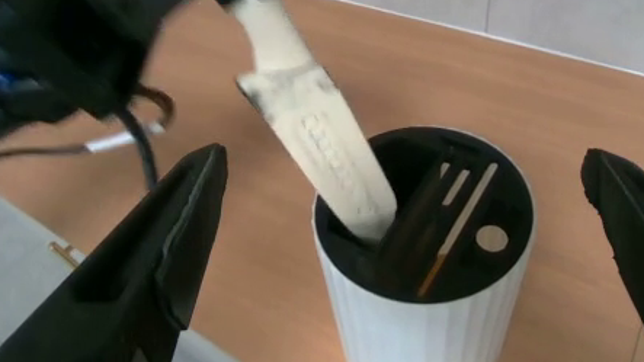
(1) What's the distance from my viewpoint to the holder seen at <422, 292>? Roughly is fine.
Solution: Somewhere near 28 cm.
(2) Guess how far point <77, 128> is from the lens. Roughly is fine.
Solution: That's 79 cm.
(3) Say which is nearer to the lens: point <477, 61> or point <247, 276>.
Solution: Going with point <247, 276>.
